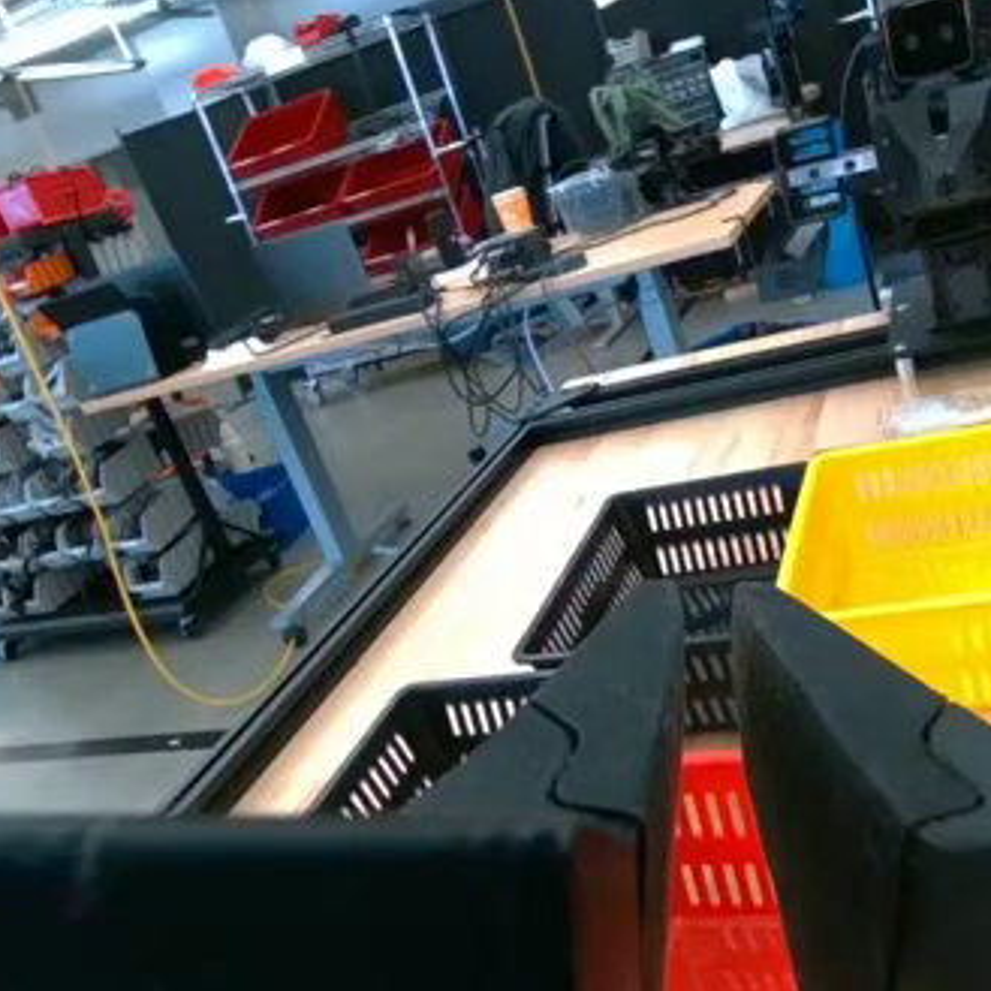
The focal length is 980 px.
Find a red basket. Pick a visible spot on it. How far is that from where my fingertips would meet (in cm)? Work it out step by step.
Where the fingertips would meet: pixel (710, 636), depth ≈ 11.0 cm
Red basket: pixel (299, 128), depth ≈ 478.2 cm
Forward = object depth − fingertip depth = 478.2 − 11.0 = 467.2 cm
Right of the fingertips ≈ -158.4 cm
Down from the fingertips ≈ -168.2 cm
Total distance = √(forward² + right² + down²) = √(467.2² + (-158.4)² + (-168.2)²) = 521.2 cm
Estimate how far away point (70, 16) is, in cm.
454.3
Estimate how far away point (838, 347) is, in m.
0.795
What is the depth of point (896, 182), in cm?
53.0
